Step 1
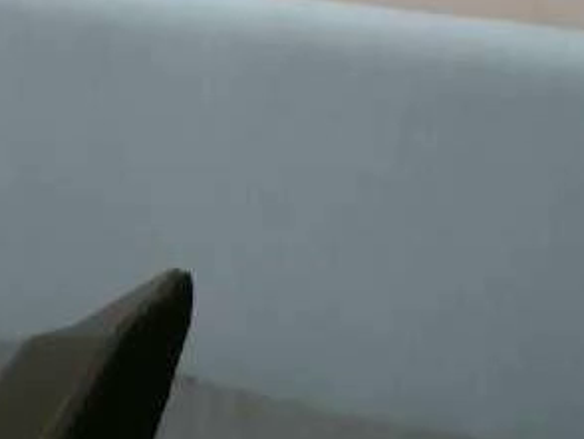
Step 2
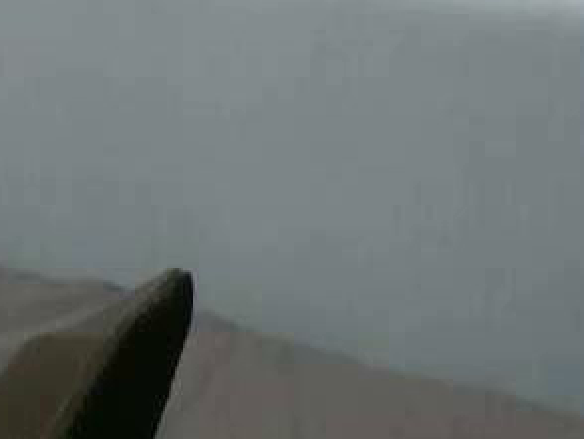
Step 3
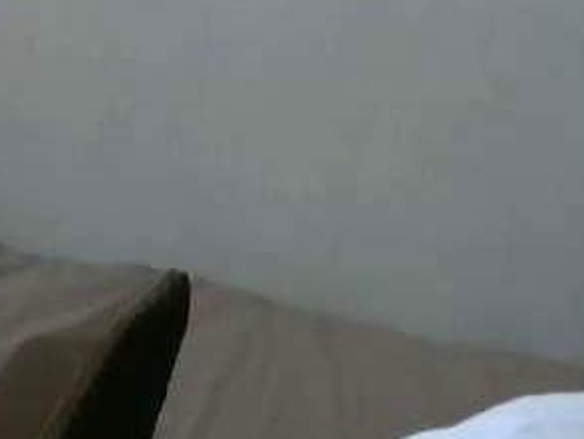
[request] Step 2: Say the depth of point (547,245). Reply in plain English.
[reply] It's about 73.0 centimetres away.
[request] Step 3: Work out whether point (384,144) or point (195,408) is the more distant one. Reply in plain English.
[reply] Point (384,144), by depth.
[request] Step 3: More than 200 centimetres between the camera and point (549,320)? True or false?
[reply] False
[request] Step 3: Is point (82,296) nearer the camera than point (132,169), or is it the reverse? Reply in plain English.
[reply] Point (82,296).
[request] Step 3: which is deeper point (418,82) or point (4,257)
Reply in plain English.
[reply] Point (4,257) is more distant.
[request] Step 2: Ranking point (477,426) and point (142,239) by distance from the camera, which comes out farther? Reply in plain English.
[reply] The farther one is point (142,239).
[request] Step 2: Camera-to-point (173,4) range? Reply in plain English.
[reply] I'd estimate 84.9 centimetres.
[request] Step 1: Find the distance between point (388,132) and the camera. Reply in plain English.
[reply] 76.5 centimetres or so.
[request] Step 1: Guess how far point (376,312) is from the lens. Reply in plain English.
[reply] It's about 79.2 centimetres away.
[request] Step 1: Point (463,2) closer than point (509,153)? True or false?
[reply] False
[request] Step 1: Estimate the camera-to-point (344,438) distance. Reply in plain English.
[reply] About 69.1 centimetres.
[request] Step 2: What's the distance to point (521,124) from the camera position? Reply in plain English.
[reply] Point (521,124) sits about 72.5 centimetres away.
